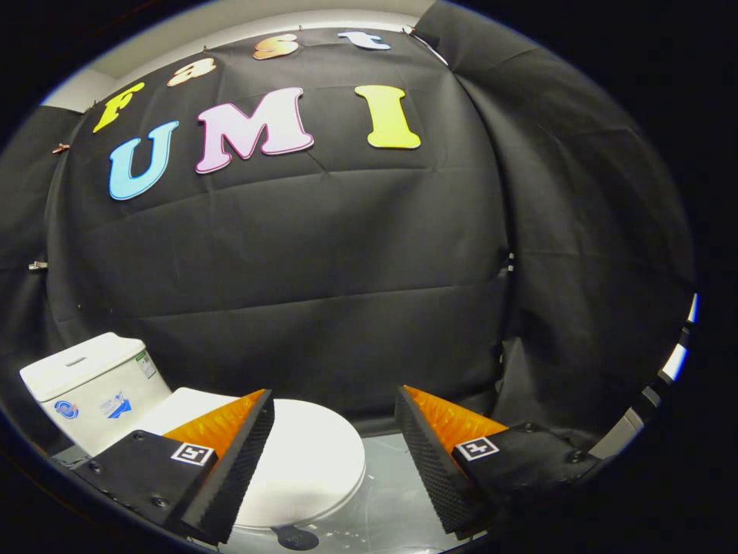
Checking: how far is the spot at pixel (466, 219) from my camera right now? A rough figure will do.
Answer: Approx. 738 mm
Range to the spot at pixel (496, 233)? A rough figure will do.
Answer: Approx. 761 mm
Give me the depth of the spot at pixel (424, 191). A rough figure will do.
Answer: Approx. 706 mm
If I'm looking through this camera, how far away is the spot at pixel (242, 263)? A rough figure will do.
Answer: Approx. 641 mm
